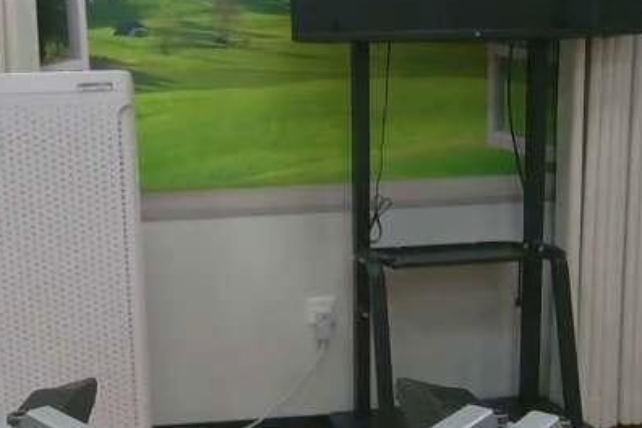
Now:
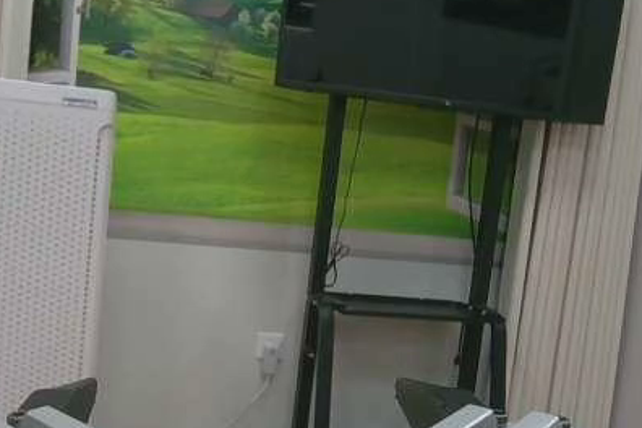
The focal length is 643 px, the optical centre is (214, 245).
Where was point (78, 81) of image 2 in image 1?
[91, 67]
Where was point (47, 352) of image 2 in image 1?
[97, 344]
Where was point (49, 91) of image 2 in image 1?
[62, 80]
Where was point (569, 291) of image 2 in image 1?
[631, 214]
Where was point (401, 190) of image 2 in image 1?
[438, 133]
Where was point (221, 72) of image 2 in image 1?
[235, 36]
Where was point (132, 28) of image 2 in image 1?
[138, 5]
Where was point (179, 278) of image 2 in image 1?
[220, 253]
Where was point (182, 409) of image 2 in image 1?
[240, 385]
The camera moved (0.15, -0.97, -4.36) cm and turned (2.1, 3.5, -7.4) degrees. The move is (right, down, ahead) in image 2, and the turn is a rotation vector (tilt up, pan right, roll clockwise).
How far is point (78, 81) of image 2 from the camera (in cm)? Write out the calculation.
Match in image 1: (91, 67)
Lens distortion: small
With the camera's turn undone = (91, 67) rotated by (-2.1, -3.5, 7.4) degrees = (74, 73)
Disparity in y = 73 - 81 = -8 px, too small to triangulate
Depth by eye ≈ 184.9 cm
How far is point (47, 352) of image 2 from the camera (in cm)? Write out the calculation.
Match in image 1: (97, 344)
Lens distortion: small
With the camera's turn undone = (97, 344) rotated by (-2.1, -3.5, 7.4) degrees = (42, 351)
Disparity in x = 42 - 47 = -5 px, too small to triangulate
Depth by eye ≈ 140.9 cm
